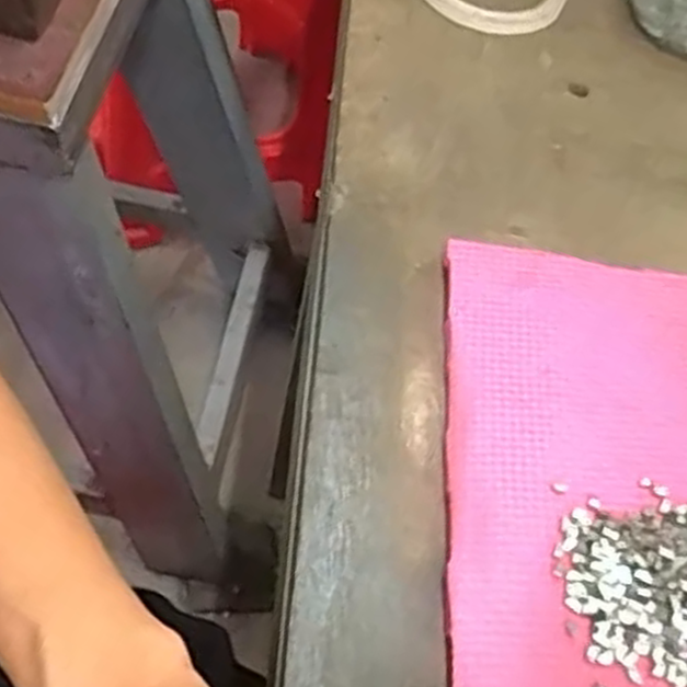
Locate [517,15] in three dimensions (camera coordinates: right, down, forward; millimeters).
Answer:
(106, -200, 500)

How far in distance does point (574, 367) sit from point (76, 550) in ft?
0.723

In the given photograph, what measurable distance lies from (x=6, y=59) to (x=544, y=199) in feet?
1.059

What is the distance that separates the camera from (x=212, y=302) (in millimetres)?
1230

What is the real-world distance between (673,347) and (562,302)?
0.054m

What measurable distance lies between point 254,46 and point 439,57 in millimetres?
1021

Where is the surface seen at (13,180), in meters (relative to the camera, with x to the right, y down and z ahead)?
(-0.218, -0.108, 0.543)

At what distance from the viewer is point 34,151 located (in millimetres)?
509

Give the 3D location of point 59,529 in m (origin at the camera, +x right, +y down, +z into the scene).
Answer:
(-0.105, 0.069, 0.311)

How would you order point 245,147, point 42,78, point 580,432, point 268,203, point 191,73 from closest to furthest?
1. point 580,432
2. point 42,78
3. point 191,73
4. point 245,147
5. point 268,203

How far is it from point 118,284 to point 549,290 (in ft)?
1.150

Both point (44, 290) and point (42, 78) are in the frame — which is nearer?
point (42, 78)

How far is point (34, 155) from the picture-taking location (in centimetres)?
51.3

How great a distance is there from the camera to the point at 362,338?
0.383m

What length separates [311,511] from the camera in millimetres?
340

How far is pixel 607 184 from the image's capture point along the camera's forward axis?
17.83 inches

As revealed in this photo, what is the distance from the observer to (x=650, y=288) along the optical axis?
15.81 inches

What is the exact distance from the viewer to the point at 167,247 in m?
1.235

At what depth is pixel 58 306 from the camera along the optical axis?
65.0 centimetres

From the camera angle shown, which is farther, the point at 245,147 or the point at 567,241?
the point at 245,147

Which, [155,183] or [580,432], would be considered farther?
[155,183]

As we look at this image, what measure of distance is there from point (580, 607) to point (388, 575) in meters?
0.073

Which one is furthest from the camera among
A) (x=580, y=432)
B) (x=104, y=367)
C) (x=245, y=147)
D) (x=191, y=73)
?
(x=245, y=147)
